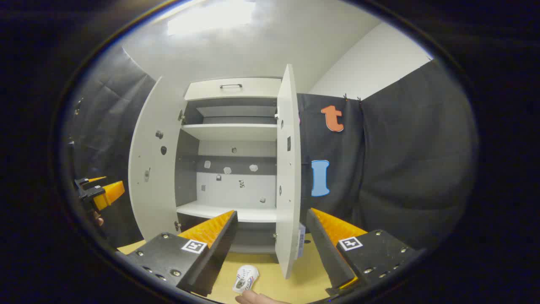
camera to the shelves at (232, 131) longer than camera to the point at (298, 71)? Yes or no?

no

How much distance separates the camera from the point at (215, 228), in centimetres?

10.1

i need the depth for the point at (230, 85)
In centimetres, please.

59.8

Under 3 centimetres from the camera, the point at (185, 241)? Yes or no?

no

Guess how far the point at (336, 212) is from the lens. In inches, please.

36.7

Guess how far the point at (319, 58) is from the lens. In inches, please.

56.9

